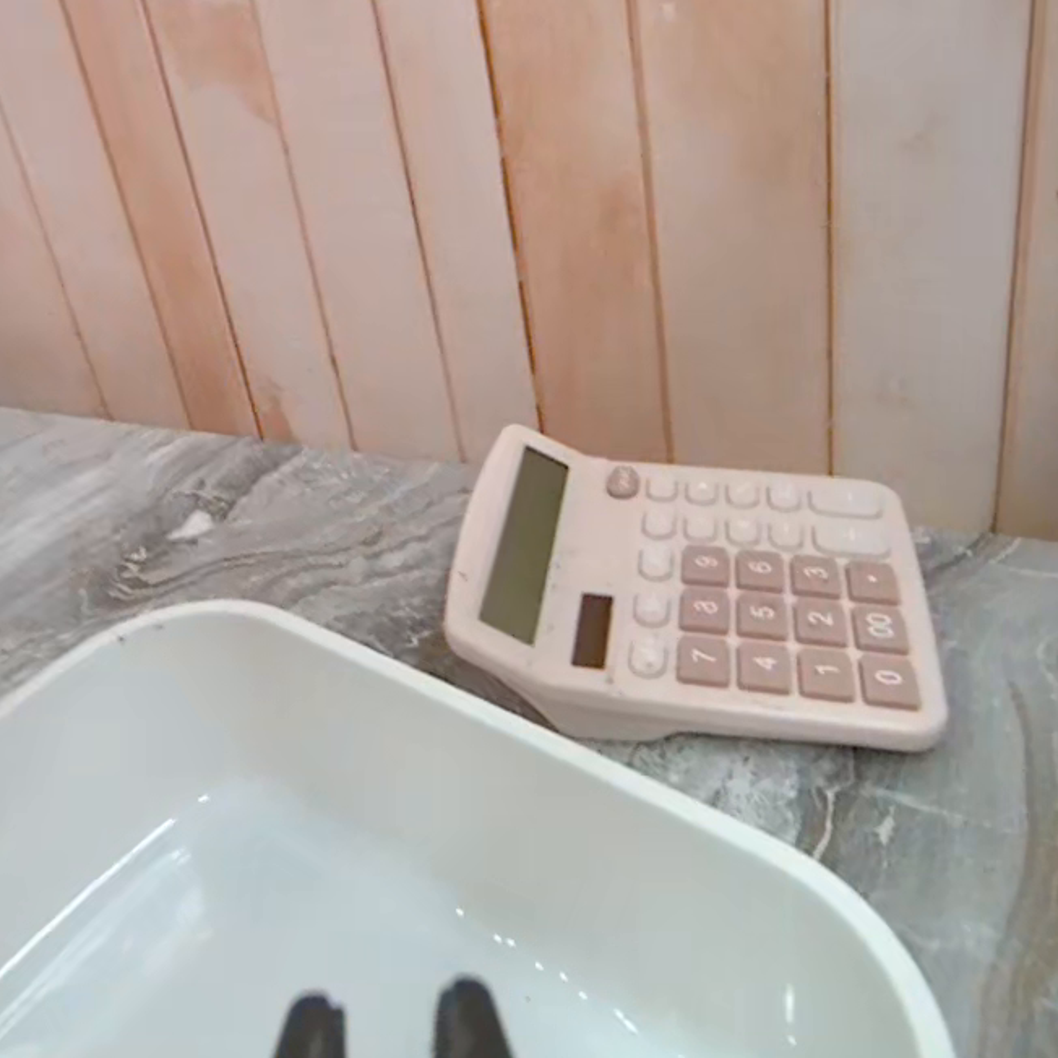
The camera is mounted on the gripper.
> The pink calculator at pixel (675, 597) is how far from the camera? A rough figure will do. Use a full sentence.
The pink calculator at pixel (675, 597) lies at roughly 14 inches from the camera.
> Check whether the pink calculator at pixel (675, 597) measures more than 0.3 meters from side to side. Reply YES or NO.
NO.
